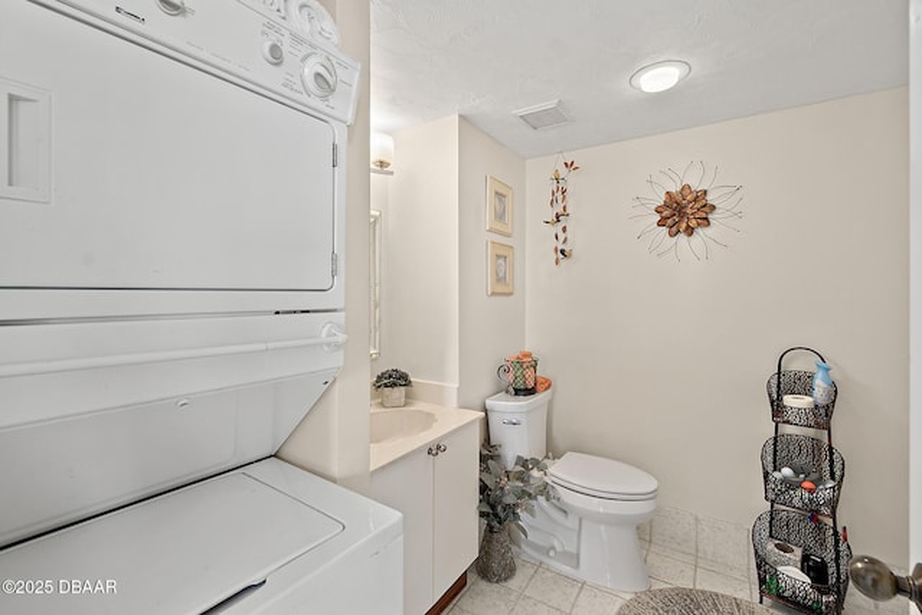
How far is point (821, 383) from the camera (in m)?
1.882
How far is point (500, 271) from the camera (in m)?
2.558
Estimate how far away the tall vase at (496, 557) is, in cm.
209.0
